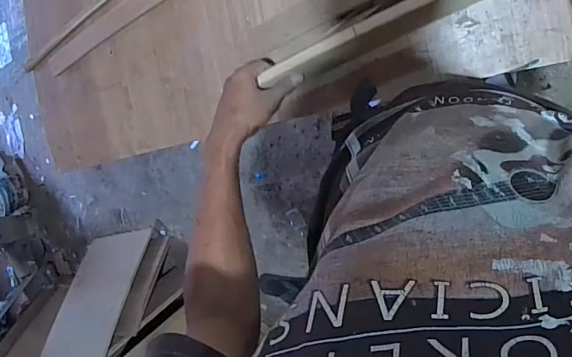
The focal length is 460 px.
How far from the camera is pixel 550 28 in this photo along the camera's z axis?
1.775 feet

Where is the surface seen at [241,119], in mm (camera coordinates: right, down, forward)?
(-55, -70, 559)

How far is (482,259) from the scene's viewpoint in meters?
0.24

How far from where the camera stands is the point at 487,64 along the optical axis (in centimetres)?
58.7

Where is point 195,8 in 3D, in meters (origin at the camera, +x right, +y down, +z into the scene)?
(-0.163, -0.270, 0.716)

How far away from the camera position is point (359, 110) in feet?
1.74

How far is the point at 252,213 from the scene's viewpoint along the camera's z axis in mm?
1768

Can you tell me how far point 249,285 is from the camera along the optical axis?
482mm

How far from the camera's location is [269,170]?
1603 millimetres

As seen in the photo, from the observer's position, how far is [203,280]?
1.515ft

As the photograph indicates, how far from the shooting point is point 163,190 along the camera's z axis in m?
1.82

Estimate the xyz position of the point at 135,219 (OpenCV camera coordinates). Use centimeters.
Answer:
(-66.4, 18.7, 191.4)
